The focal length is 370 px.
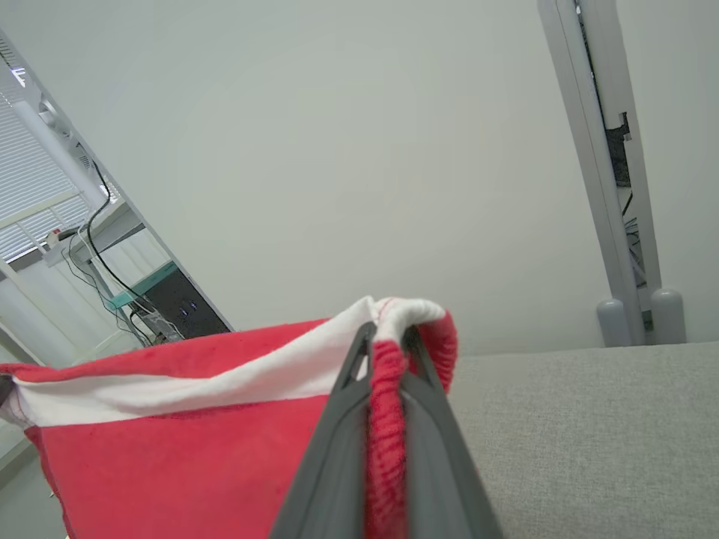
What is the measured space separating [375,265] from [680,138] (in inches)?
19.22

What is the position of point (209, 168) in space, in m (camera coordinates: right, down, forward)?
(-0.307, -0.207, 0.793)

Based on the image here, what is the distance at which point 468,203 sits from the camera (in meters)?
0.574

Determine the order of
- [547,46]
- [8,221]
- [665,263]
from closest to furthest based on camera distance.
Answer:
[547,46] → [665,263] → [8,221]

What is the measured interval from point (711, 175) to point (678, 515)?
0.421 meters

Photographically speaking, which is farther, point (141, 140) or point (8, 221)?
point (8, 221)

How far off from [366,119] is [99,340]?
2.263m

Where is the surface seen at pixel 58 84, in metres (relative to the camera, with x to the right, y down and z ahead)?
(-0.661, -0.407, 0.858)

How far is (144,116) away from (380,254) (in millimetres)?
560

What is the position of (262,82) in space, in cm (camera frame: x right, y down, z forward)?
(-15.7, -30.3, 63.2)

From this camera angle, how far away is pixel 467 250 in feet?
2.021

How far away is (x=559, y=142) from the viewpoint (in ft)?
1.560

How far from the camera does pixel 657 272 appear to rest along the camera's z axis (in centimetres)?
50.2

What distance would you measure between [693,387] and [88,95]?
1.112 meters

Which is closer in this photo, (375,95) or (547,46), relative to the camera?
(547,46)

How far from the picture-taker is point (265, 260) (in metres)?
0.868

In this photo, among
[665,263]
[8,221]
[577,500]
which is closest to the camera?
[577,500]

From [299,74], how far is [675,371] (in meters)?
0.607

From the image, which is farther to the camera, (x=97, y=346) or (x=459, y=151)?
(x=97, y=346)

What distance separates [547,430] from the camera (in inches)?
10.58

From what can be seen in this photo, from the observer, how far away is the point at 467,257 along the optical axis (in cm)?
62.2

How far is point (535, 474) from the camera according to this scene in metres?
0.240

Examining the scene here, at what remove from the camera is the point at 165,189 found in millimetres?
890
